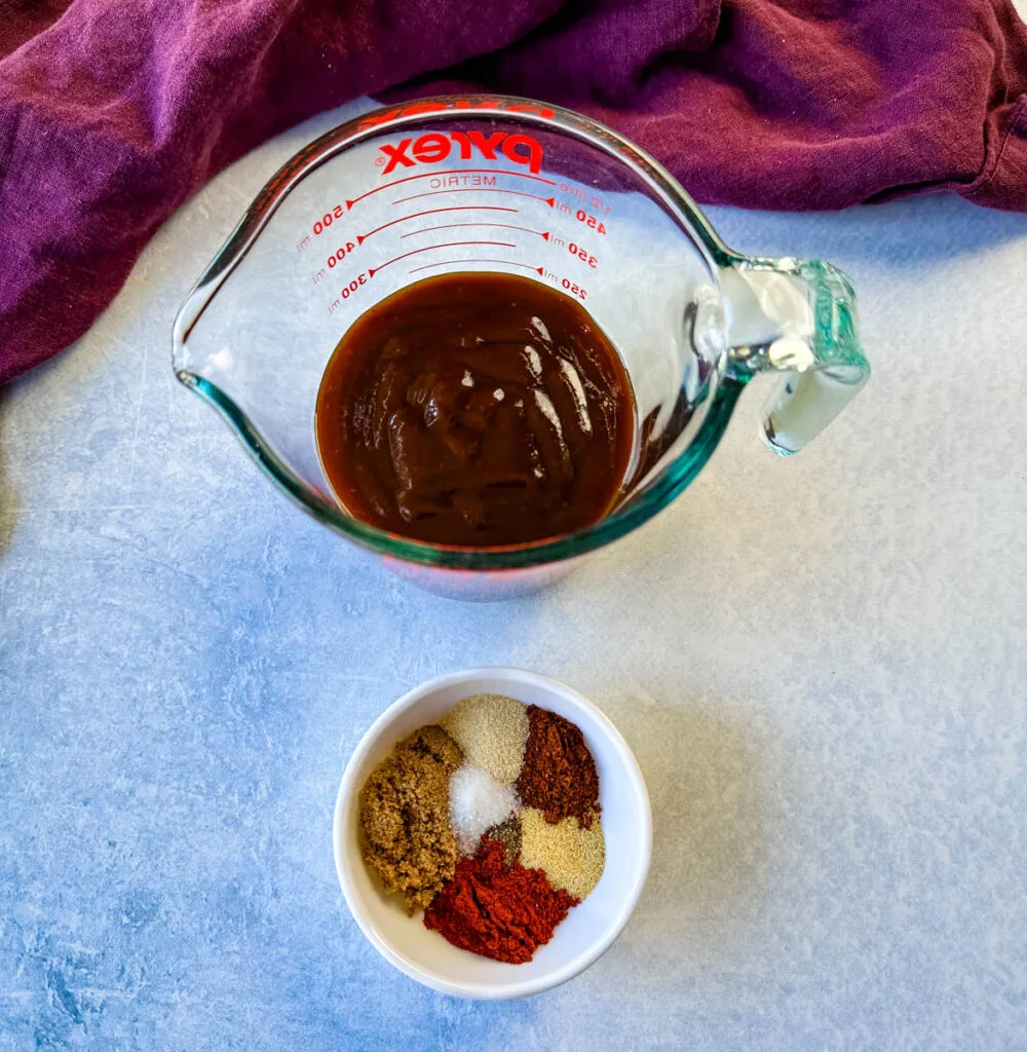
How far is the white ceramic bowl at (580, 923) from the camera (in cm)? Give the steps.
Edges: (492, 667), (490, 999)
True size ~ 9.6 cm
Apparent size = sqrt((492 - 490)**2 + (999 - 667)**2) = 332 px
Focal length ~ 970 px
Distance = focal length * true size / apparent size = 970 * 9.6 / 332 = 28.0 cm
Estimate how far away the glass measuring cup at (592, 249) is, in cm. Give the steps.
Edges: (307, 147), (802, 450)
True size ~ 15.4 cm
Apparent size = sqrt((802 - 307)**2 + (450 - 147)**2) = 580 px
Distance = focal length * true size / apparent size = 970 * 15.4 / 580 = 25.8 cm
